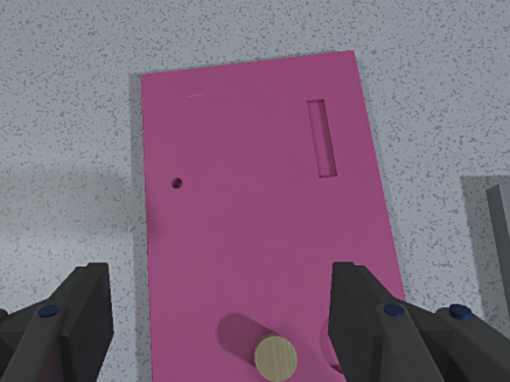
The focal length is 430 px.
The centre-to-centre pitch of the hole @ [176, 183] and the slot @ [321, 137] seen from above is 0.078 m.
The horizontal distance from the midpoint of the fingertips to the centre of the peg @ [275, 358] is 0.030 m.
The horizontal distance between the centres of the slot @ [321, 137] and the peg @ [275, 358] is 0.108 m.
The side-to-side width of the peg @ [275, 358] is 0.018 m.
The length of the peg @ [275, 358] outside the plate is 0.016 m.
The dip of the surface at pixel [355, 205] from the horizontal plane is 0°.
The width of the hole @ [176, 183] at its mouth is 0.006 m.
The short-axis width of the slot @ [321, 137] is 0.009 m.
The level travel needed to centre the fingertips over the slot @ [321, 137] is 0.094 m.
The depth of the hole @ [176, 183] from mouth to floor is 0.006 m.
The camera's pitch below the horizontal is 76°.
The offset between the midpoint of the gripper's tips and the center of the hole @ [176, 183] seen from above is 0.064 m.
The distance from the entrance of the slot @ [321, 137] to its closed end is 0.003 m.
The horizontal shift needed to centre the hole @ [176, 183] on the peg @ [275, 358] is 0.093 m.
